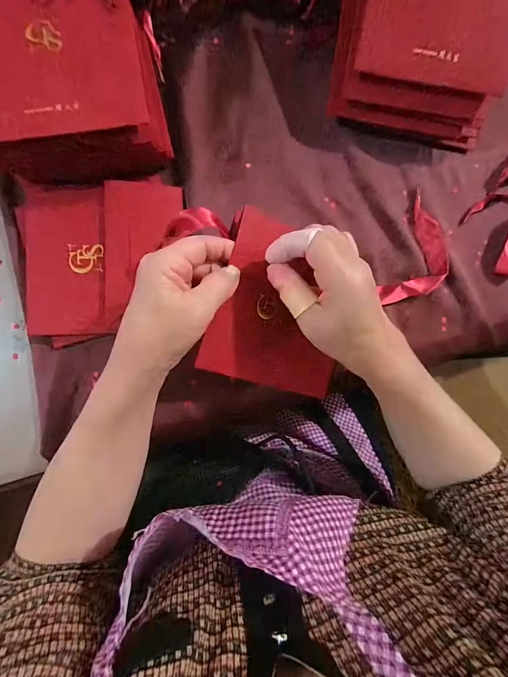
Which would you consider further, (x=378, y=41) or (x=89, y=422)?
(x=378, y=41)

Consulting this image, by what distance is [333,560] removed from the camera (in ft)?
0.739

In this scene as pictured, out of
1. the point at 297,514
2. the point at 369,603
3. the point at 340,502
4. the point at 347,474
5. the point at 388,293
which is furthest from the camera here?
the point at 347,474

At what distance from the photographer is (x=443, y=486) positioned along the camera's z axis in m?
0.302

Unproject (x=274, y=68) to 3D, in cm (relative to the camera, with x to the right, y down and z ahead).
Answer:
(2.2, -28.6, 33.2)

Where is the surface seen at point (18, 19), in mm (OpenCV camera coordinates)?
(-184, -250, 245)

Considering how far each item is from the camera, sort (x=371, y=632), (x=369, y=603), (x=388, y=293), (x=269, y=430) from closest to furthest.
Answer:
(x=371, y=632)
(x=369, y=603)
(x=388, y=293)
(x=269, y=430)

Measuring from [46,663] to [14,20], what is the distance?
0.460 metres

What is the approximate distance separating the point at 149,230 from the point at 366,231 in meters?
0.221

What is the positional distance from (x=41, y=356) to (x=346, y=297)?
0.903 feet

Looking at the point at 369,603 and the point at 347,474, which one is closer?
the point at 369,603

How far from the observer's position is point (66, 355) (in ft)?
0.965

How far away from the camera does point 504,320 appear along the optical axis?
33.8 cm

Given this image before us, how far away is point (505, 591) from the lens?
190mm

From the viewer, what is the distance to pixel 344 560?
0.237 m

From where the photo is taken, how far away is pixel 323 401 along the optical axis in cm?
51.3

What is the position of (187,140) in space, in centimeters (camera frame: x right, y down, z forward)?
(-6.8, -20.1, 31.8)

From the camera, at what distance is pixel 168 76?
1.049ft

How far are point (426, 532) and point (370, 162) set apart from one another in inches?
14.14

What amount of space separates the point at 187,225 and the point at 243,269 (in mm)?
54

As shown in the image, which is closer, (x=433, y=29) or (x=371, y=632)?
(x=371, y=632)

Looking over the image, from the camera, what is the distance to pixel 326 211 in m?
0.326

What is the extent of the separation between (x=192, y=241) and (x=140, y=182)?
123 millimetres
